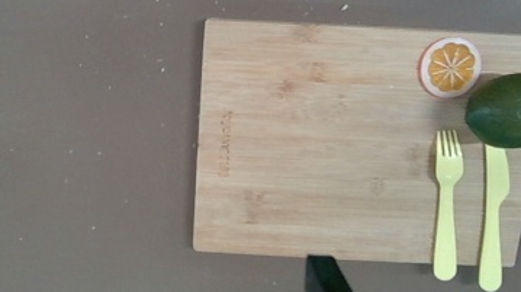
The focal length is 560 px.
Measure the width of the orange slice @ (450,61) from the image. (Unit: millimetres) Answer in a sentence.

The width across the orange slice @ (450,61) works out to 56mm.

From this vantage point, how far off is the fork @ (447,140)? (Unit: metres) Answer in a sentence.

Relative to the camera, the fork @ (447,140) sits at a depth of 0.535m.

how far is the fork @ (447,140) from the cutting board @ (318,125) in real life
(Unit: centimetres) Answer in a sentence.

Going straight from the cutting board @ (318,125) to the fork @ (447,140) covers 12.4cm.

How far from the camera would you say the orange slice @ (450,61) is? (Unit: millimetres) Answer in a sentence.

Relative to the camera, the orange slice @ (450,61) sits at a depth of 521mm.

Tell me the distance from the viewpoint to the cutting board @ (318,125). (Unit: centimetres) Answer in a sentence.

From the viewpoint of this photo, the cutting board @ (318,125) is 54.2cm away.

